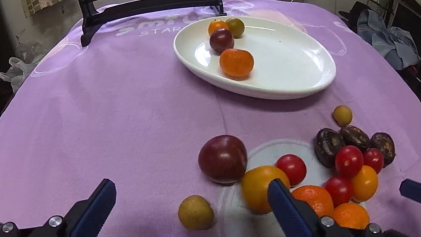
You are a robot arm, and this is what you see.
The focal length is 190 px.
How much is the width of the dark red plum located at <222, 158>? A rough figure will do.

Maybe 4 cm.

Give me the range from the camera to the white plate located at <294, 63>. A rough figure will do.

About 27 cm.

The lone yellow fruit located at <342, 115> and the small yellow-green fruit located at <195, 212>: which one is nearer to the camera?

I'd say the small yellow-green fruit.

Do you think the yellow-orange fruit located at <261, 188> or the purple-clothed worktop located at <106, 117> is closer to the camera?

It looks like the yellow-orange fruit is nearer.

